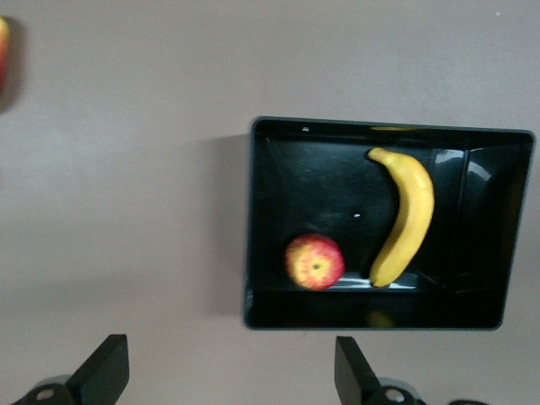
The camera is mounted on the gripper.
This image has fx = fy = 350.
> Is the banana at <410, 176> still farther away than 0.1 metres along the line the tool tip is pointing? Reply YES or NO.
YES.
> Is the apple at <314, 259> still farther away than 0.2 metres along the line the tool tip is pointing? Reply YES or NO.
YES.
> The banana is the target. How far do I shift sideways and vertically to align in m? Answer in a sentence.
Aiming the tool tip at the banana without moving forward requires 0.214 metres right and 0.095 metres up.
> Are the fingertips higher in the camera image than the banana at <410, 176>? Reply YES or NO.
NO.
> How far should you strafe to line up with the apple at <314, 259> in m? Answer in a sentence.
The sideways correction needed to align the end effector with the apple at <314, 259> is 0.085 metres right.
